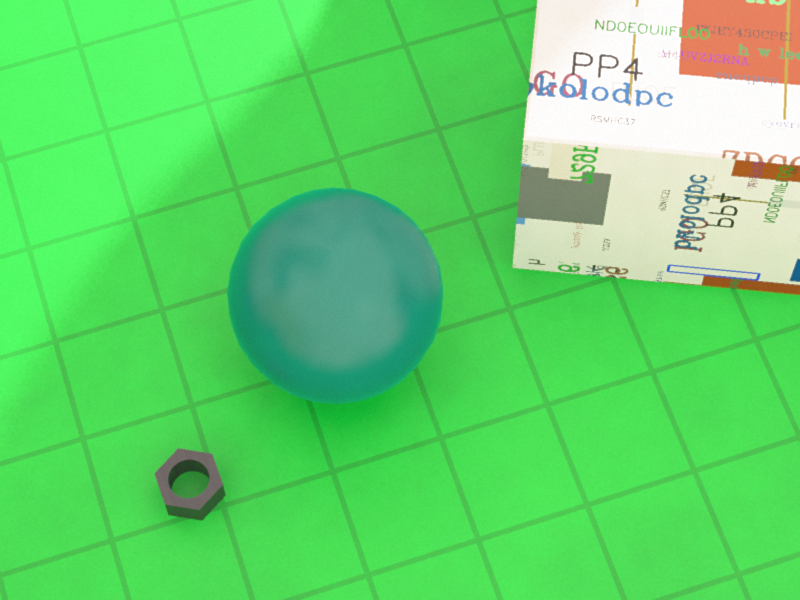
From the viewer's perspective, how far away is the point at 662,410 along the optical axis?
557mm

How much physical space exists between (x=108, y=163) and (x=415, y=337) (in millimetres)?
121

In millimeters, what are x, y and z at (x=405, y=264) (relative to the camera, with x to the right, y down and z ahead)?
(1, -9, 521)

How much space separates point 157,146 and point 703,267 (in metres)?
0.161

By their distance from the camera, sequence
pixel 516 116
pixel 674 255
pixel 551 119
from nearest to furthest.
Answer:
pixel 551 119 < pixel 674 255 < pixel 516 116

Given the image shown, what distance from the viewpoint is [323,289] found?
0.513 m

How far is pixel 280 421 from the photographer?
556 mm

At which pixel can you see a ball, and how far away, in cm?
(335,295), 51.3 cm

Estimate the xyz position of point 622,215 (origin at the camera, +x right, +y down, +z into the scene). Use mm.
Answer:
(59, -22, 542)

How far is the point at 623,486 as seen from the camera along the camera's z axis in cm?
54.7

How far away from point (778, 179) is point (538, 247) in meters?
0.076

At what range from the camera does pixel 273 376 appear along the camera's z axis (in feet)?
1.741

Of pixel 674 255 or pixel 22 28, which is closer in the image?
pixel 674 255

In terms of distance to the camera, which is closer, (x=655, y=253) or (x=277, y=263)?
(x=277, y=263)

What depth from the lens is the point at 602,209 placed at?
540 mm

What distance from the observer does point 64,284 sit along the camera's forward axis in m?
0.575

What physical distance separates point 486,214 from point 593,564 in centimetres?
10.7

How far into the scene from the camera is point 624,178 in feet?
1.720
